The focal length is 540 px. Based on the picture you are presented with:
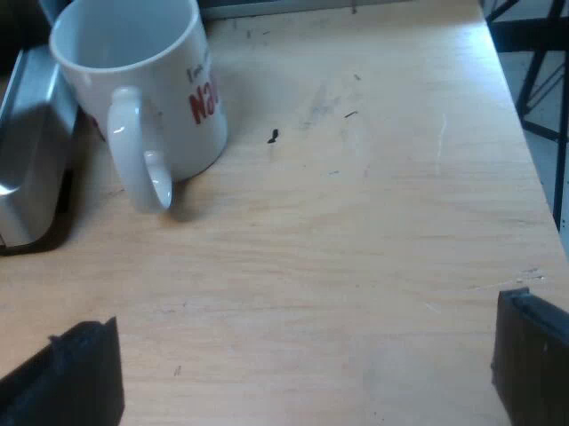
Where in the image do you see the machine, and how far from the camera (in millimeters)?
[32, 160], 309 millimeters

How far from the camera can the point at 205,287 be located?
12.25 inches

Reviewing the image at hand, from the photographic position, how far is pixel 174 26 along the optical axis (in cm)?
32.8

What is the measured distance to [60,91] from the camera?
1.135ft

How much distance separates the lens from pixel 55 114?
337mm

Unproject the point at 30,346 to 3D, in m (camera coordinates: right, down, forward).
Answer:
(-0.143, 0.068, 0.300)

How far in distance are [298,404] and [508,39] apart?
1479mm

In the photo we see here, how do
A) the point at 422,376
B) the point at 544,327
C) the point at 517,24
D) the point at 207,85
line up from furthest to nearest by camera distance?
the point at 517,24 > the point at 207,85 > the point at 422,376 > the point at 544,327

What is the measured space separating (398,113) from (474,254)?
11.8 centimetres

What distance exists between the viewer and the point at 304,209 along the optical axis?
0.335 metres

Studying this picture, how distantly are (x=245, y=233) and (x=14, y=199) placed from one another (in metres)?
0.128

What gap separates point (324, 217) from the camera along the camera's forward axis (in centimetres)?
33.1

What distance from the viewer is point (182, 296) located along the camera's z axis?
1.013 ft

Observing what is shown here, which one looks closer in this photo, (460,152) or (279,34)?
(460,152)

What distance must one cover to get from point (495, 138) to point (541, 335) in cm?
29.0

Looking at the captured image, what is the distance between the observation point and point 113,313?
1.005 feet

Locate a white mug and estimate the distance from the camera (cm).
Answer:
[142,90], 28.6 cm

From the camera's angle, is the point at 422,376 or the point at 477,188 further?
the point at 477,188

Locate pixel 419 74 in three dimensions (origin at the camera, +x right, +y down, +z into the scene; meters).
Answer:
(0.091, -0.108, 0.393)
